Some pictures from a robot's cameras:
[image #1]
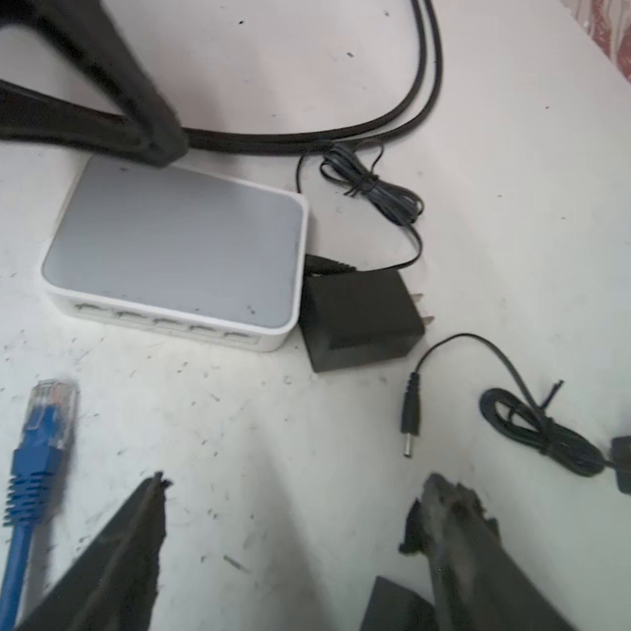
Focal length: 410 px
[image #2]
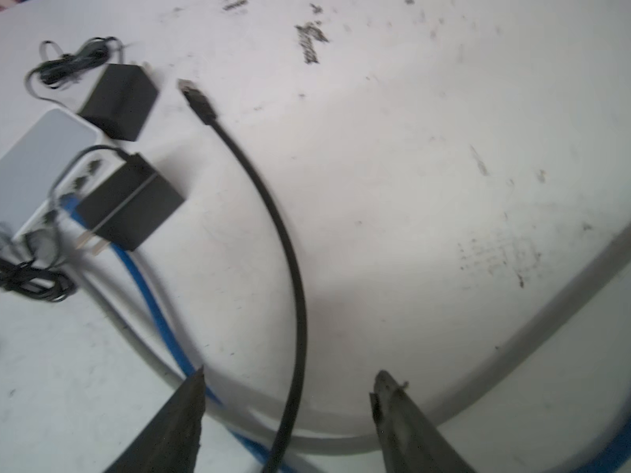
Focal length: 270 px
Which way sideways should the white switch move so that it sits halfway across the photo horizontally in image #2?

right

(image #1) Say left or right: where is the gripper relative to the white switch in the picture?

right

